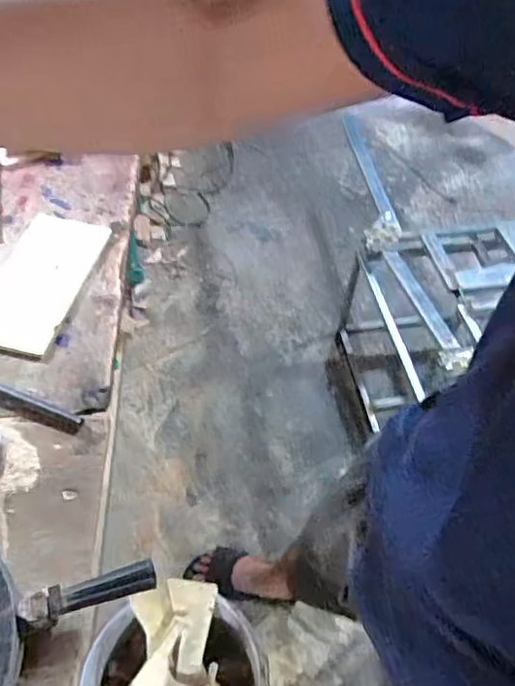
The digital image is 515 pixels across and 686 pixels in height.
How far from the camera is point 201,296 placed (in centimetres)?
176.4

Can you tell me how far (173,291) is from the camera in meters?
1.761

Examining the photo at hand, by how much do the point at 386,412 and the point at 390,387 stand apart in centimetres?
8.1

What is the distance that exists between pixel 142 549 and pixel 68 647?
0.783 m

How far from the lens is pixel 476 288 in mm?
1331

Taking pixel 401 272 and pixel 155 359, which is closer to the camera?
pixel 401 272

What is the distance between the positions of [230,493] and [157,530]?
0.197 m

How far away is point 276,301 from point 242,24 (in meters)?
1.495

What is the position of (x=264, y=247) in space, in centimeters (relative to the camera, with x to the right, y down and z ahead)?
(2.5, -31.5, 186.7)

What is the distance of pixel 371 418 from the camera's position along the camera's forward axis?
1553 mm

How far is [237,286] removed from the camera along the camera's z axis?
5.838 feet

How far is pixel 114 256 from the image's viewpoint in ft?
2.823

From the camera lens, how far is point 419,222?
2114 millimetres

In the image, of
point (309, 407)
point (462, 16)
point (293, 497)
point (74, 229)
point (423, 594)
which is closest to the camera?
point (462, 16)

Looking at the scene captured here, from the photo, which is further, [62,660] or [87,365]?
[87,365]

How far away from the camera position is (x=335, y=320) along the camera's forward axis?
5.668 feet

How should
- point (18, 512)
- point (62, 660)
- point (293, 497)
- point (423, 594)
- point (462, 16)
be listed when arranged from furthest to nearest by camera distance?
point (293, 497), point (18, 512), point (62, 660), point (423, 594), point (462, 16)

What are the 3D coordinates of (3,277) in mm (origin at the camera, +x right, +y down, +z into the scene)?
(-363, -96, 823)

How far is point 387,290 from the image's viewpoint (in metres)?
1.755

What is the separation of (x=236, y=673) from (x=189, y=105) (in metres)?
1.035

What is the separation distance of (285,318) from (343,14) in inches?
58.22

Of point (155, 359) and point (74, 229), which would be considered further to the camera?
point (155, 359)

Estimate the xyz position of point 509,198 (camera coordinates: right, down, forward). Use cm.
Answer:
(93.1, -53.6, 207.5)
